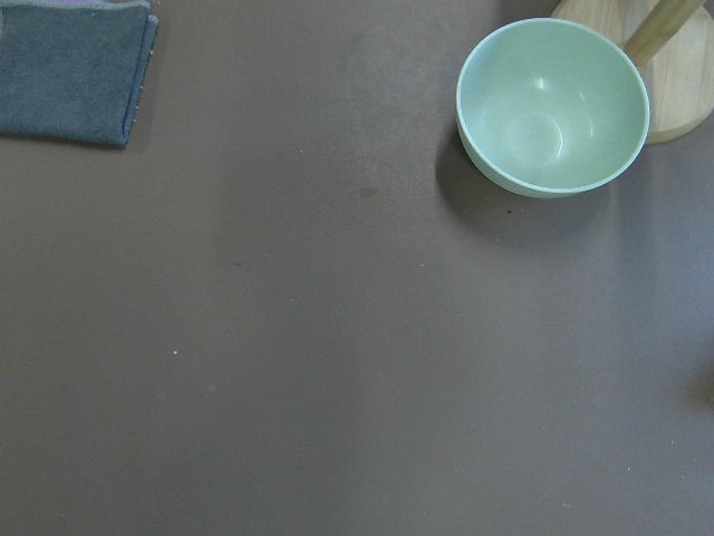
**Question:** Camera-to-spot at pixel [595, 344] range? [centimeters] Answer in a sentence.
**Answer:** The camera is separated from the spot at pixel [595, 344] by 37.7 cm.

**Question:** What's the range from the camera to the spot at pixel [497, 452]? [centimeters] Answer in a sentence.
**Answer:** In this image, the depth of the spot at pixel [497, 452] is roughly 36.1 cm.

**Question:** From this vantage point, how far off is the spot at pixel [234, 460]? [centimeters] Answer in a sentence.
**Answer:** Seen from the camera, the spot at pixel [234, 460] lies at a depth of 35.8 cm.

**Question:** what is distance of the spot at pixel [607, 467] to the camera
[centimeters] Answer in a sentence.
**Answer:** The estimated depth of the spot at pixel [607, 467] from the camera is 35.9 cm.

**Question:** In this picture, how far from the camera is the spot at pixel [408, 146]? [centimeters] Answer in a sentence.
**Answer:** The spot at pixel [408, 146] lies at roughly 41.1 cm from the camera.

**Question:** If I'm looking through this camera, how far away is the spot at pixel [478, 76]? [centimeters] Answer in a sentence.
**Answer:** Seen from the camera, the spot at pixel [478, 76] lies at a depth of 37.8 cm.

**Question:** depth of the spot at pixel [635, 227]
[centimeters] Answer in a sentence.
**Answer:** The photo places the spot at pixel [635, 227] at a depth of 39.7 cm.

